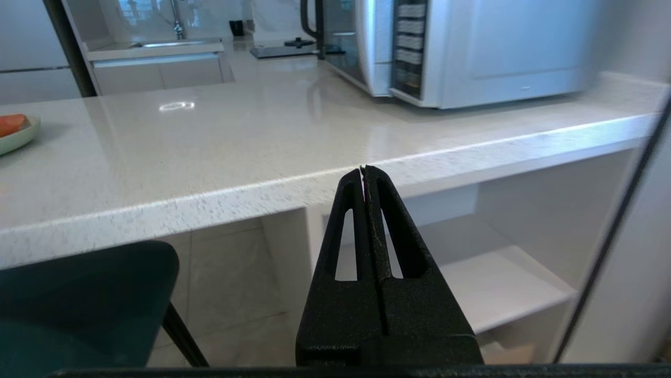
**Question:** If you measured straight from pixel (71, 83) to pixel (523, 229) with a ruler, what would you get?
**Answer:** around 206.6 centimeters

**Question:** Work out whether pixel (513, 20) or pixel (71, 83) is the more distant one.
**Answer:** pixel (71, 83)

**Question:** Pixel (523, 229) and pixel (83, 243): which one is nearer to the camera?
**Answer:** pixel (83, 243)

